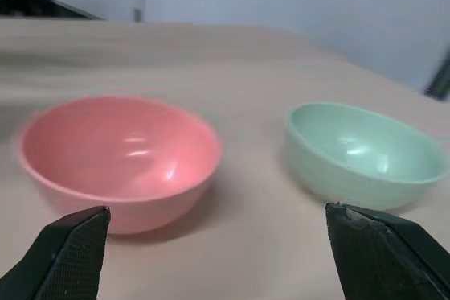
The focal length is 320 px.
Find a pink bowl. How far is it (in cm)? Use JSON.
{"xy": [140, 157], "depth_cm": 27.8}
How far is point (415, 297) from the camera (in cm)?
6.2
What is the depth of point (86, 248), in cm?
8.1
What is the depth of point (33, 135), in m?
0.214
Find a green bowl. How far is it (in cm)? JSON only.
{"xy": [354, 156], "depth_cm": 32.0}
